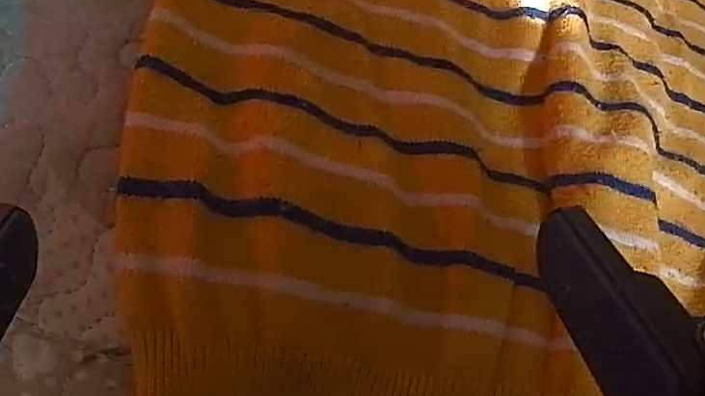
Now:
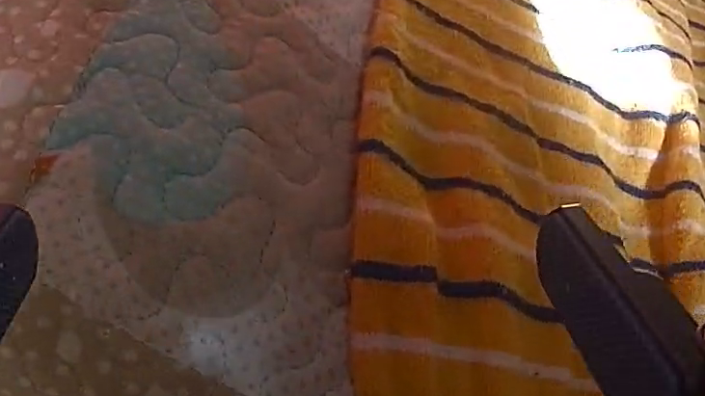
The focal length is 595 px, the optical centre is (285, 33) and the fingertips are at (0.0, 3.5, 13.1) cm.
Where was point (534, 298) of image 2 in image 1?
[340, 218]
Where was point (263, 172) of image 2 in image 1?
[37, 97]
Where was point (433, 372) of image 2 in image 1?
[200, 295]
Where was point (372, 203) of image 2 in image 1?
[137, 119]
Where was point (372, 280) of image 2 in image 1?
[131, 197]
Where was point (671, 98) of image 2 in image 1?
out of view
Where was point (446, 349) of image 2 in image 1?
[215, 270]
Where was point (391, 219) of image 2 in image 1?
[154, 133]
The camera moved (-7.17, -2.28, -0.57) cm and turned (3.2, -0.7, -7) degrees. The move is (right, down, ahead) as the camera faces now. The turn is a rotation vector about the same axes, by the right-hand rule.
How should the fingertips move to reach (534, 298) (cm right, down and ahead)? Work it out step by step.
In image 1: (340, 218)
Lens distortion: too large to triangulate
Depth by eye ≈ 17.0 cm
Right of the camera ≈ 8.2 cm
Down from the camera ≈ 8.8 cm
Offset = (right, down, depth) − fingertips = (8.2, 8.8, 17.0) − (0.0, 3.5, 13.1) = (8.2, 5.3, 3.9) cm
Between the fingers? no
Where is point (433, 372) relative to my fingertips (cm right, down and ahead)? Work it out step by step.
In image 1: (200, 295)
Lens distortion: too large to triangulate
Depth by eye ≈ 14.6 cm
Right of the camera ≈ 4.2 cm
Down from the camera ≈ 9.7 cm
Offset = (right, down, depth) − fingertips = (4.2, 9.7, 14.6) − (0.0, 3.5, 13.1) = (4.2, 6.2, 1.5) cm
Between the fingers? no
